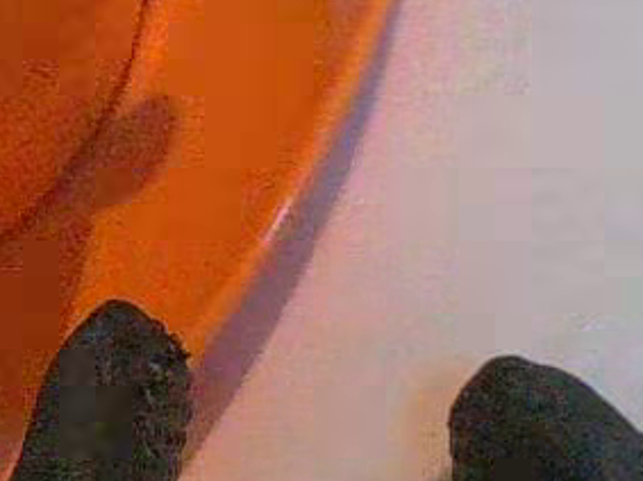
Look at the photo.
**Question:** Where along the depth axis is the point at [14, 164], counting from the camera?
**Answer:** 0.16 m

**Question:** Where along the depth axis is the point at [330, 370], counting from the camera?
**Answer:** 0.13 m

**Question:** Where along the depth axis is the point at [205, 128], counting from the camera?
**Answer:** 0.16 m

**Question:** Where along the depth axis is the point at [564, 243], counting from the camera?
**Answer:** 0.12 m

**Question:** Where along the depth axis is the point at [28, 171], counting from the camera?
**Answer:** 0.16 m

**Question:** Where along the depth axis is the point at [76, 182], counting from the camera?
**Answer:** 0.18 m

